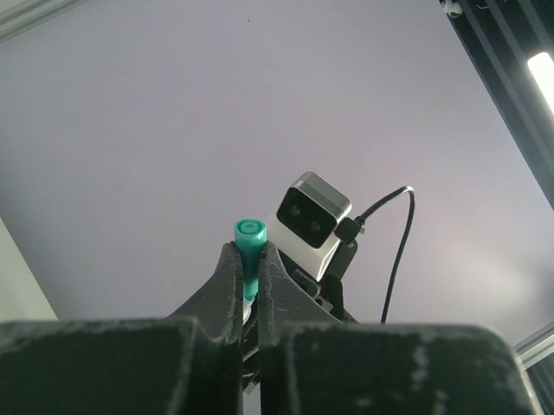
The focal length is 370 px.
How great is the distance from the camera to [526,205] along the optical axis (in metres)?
0.795

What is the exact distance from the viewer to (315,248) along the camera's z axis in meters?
0.269

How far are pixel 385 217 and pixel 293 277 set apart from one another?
0.533 metres

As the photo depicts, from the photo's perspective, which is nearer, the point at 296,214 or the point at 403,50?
the point at 296,214

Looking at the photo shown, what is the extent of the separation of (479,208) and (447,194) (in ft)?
0.245

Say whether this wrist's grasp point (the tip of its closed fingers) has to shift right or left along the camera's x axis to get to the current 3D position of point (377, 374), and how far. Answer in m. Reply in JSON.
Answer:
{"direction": "right", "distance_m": 0.018}

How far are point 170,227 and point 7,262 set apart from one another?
263 millimetres

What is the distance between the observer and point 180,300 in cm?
69.0

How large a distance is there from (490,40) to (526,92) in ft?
1.169

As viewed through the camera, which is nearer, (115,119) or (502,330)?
(115,119)

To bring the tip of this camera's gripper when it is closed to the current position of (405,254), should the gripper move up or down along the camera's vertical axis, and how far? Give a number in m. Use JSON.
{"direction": "down", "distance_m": 0.076}

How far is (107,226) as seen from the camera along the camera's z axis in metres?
0.670

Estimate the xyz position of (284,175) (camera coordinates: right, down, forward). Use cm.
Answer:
(1.3, -6.1, 72.6)

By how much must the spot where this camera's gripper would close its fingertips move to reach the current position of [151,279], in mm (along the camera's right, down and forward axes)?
(-225, 117, 533)

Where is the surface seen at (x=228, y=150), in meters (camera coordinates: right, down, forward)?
(-0.093, -0.110, 0.711)

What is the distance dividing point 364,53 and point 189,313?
77.5 centimetres

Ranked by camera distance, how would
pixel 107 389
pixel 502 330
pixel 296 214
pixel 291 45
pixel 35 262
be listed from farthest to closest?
pixel 502 330, pixel 291 45, pixel 35 262, pixel 296 214, pixel 107 389

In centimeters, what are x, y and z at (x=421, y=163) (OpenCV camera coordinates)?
(28.9, -8.8, 76.6)

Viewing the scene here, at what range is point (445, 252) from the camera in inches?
30.30

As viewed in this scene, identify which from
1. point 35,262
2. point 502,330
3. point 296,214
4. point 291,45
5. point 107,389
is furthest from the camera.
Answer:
point 502,330

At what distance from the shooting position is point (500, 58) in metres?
2.128

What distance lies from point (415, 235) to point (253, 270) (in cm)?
70.7

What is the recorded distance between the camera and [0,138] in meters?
0.641

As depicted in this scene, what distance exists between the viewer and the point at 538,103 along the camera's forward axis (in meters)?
2.109

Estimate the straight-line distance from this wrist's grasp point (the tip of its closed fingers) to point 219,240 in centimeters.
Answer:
56.6

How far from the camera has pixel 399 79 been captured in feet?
2.501
